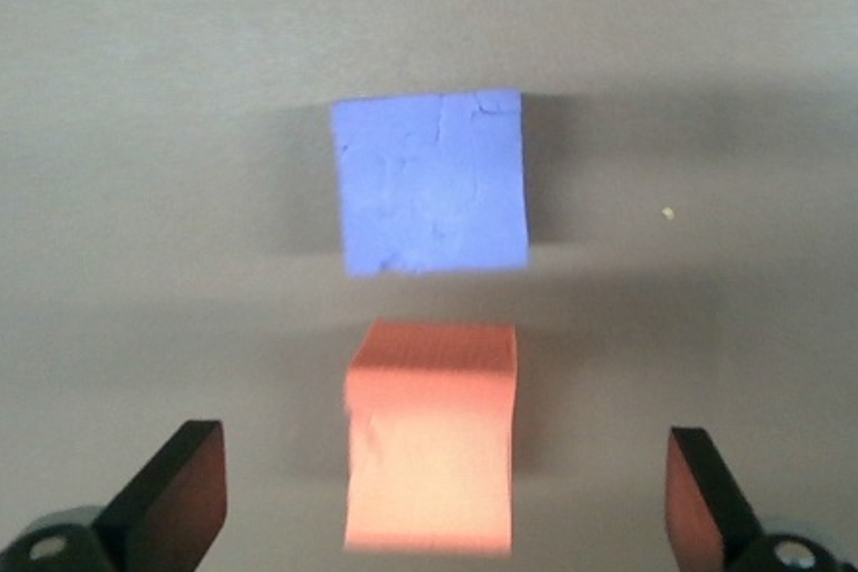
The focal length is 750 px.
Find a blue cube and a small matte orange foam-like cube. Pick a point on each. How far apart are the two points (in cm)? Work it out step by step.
Blue cube: pixel (430, 165), depth ≈ 24.4 cm
Small matte orange foam-like cube: pixel (430, 388), depth ≈ 25.3 cm
Gap in the image plane ≈ 7.5 cm
Depth gap = 25.3 - 24.4 = 0.9 cm
Distance = sqrt(gap in the image plane^2 + depth gap^2) = sqrt(7.5^2 + 0.9^2) = 7.6 cm
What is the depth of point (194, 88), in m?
0.298
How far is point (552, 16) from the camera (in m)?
0.294
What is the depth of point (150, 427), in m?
0.315
